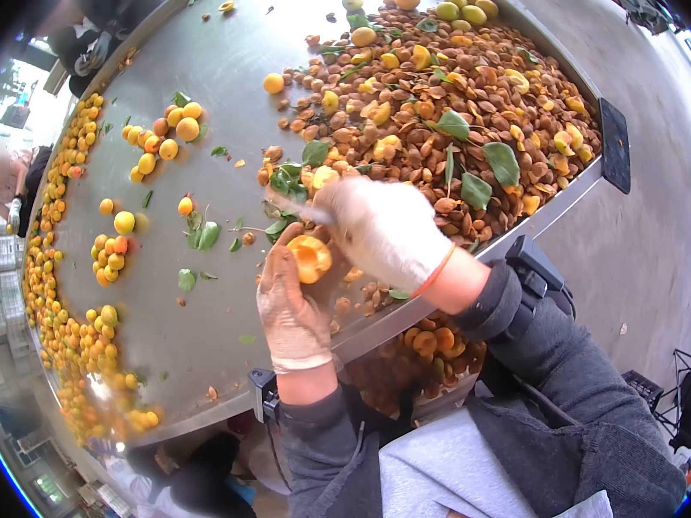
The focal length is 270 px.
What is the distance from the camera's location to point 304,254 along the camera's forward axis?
0.256 meters

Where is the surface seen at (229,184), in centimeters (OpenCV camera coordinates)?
(-18.1, -11.6, 37.6)

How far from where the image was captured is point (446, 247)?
0.226 meters

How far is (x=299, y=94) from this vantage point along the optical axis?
0.359 m

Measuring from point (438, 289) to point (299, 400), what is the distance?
17.6 centimetres

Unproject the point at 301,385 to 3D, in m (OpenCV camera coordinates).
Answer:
(-0.044, 0.125, 0.239)

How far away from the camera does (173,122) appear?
14.17 inches

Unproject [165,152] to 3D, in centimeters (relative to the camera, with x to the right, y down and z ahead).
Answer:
(-32.2, -19.0, 36.4)

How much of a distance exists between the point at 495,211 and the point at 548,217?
7.9 cm

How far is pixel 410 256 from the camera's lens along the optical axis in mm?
211

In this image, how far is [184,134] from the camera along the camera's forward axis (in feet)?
1.176

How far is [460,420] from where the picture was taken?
256mm

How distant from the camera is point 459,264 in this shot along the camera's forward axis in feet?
0.715

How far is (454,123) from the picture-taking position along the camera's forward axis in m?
0.270
